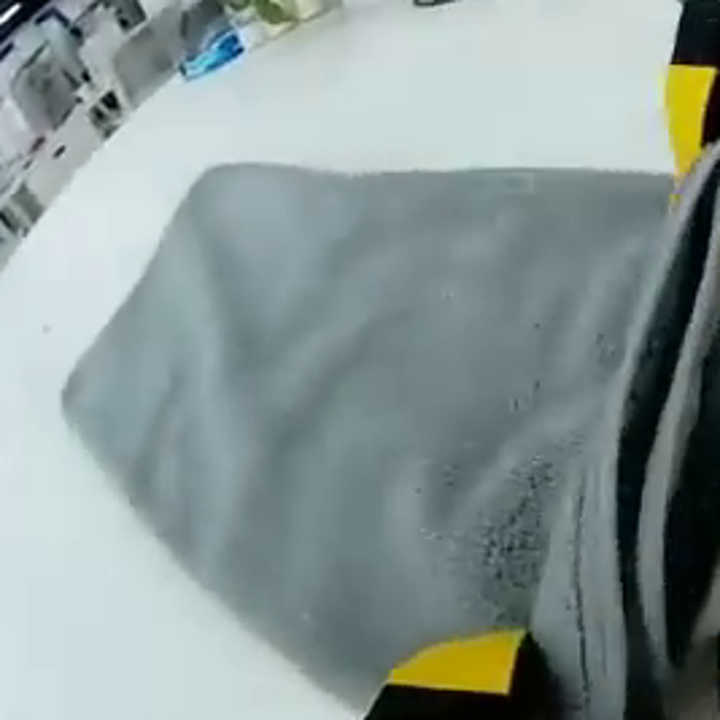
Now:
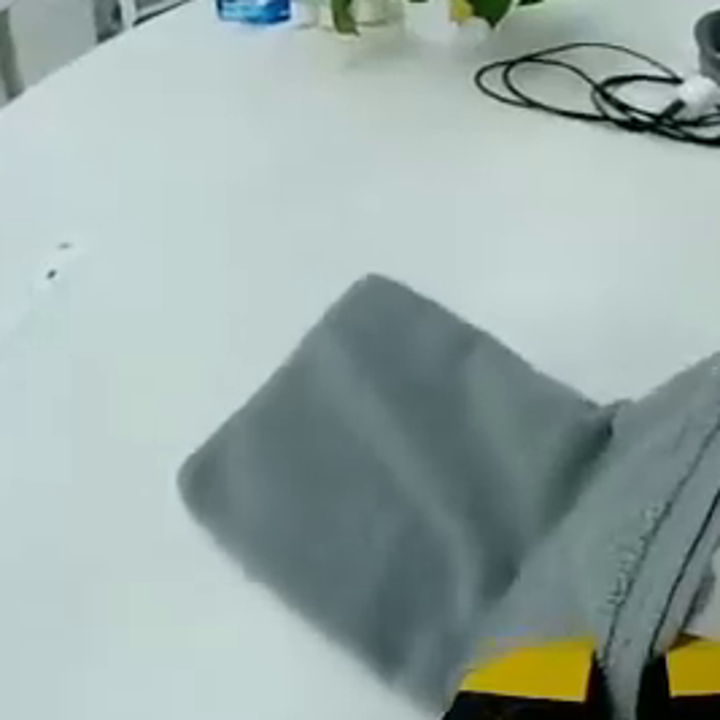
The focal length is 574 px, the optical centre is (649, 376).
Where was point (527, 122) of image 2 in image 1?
[469, 9]
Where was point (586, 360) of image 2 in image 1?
[520, 150]
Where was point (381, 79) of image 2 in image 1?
[323, 43]
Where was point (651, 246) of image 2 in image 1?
[605, 36]
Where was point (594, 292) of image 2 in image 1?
[534, 92]
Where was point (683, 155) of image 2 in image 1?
out of view
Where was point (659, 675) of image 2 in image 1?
on the gripper
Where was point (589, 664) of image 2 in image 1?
on the gripper
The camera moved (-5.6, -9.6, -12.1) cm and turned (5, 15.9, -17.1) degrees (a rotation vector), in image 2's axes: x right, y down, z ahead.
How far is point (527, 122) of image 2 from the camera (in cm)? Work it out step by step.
In image 1: (469, 9)
Lens distortion: too large to triangulate
Estimated depth ≈ 52.1 cm
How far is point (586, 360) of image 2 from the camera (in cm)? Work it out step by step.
In image 1: (520, 150)
Lens distortion: too large to triangulate
Estimated depth ≈ 35.5 cm
